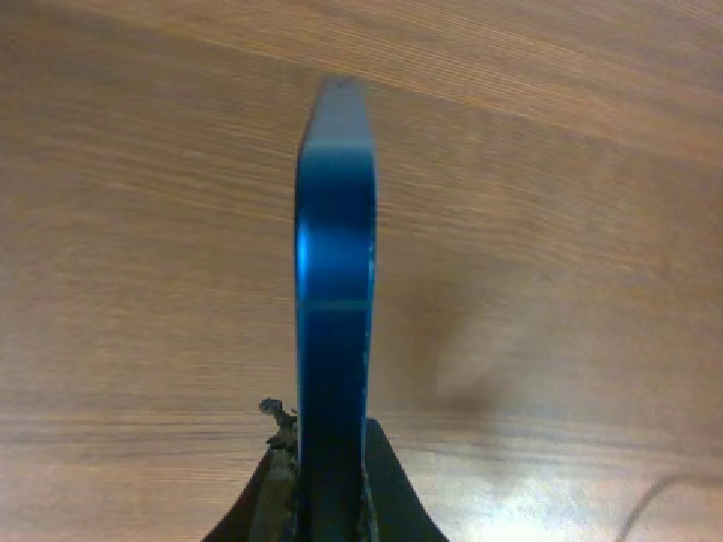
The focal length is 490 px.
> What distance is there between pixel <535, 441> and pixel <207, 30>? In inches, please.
15.7 inches
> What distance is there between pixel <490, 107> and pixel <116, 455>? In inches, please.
14.2 inches
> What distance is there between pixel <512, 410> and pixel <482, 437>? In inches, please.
1.3 inches
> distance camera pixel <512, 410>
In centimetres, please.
40.3 centimetres
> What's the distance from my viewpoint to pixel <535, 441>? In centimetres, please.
41.2 centimetres
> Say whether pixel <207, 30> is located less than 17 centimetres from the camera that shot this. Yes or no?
no
